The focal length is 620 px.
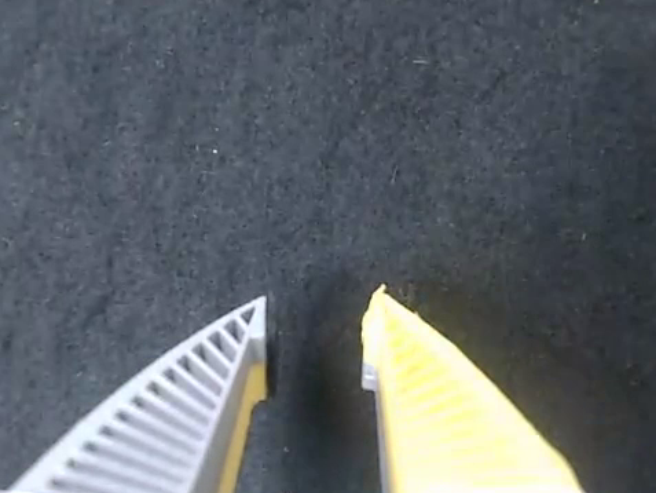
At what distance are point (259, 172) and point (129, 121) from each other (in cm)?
3.4

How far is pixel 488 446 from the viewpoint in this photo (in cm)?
9.2

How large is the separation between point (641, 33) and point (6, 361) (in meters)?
0.165

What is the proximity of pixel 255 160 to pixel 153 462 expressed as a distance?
0.078m

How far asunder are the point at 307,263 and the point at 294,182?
0.019 m

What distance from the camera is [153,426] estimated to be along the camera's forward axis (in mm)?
93

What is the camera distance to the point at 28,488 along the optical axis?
80 mm

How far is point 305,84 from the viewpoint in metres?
0.148

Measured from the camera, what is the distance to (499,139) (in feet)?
0.478

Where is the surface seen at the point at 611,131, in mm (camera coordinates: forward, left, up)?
(146, -65, 26)

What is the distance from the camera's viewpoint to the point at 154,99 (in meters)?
0.147

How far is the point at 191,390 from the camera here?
10.2cm

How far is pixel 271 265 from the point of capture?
14.3 cm

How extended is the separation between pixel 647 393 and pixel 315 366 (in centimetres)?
7.2

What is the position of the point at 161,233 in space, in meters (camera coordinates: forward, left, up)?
(0.144, 0.039, 0.003)

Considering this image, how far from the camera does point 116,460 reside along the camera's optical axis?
86 mm

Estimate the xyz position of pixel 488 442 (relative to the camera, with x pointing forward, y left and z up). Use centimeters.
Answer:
(9.2, -2.3, -2.8)
